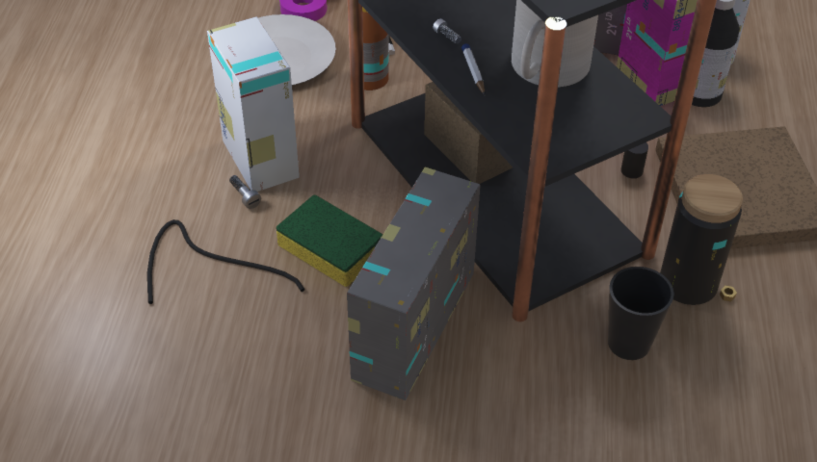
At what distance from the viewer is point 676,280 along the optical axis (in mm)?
1353

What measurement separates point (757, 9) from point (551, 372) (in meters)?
0.75

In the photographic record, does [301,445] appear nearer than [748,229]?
Yes

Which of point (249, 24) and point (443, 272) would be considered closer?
point (443, 272)

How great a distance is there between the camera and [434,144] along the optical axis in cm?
154.2

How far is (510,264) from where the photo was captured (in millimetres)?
1406

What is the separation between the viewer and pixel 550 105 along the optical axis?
3.678ft

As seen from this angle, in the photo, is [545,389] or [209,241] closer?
[545,389]

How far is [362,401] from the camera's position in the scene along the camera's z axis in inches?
50.52

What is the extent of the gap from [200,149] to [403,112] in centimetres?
26.9

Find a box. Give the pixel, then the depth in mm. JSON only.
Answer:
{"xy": [759, 179], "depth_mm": 1486}

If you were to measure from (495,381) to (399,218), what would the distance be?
0.21 metres

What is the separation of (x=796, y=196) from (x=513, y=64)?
0.41 m

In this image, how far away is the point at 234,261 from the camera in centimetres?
141.1

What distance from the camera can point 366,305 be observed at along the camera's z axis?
1.19 meters

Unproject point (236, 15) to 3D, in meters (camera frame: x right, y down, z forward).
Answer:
(-0.250, -0.313, 1.739)

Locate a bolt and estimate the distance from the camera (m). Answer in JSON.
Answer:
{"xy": [247, 194], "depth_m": 1.462}

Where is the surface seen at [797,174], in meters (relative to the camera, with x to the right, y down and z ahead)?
(0.485, -0.070, 1.492)

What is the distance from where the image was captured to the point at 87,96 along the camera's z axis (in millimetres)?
1615
